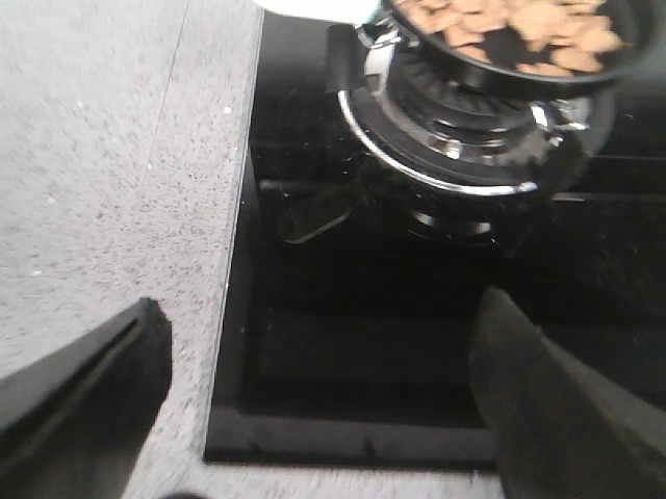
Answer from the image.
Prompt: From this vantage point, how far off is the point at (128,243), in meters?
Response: 0.294 meters

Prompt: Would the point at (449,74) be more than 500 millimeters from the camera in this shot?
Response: no

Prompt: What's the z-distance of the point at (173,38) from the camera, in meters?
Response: 0.379 meters

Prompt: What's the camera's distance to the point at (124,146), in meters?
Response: 0.328 meters

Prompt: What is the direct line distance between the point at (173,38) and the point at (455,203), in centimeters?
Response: 23.9 centimeters

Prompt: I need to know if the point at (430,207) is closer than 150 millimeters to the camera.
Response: no

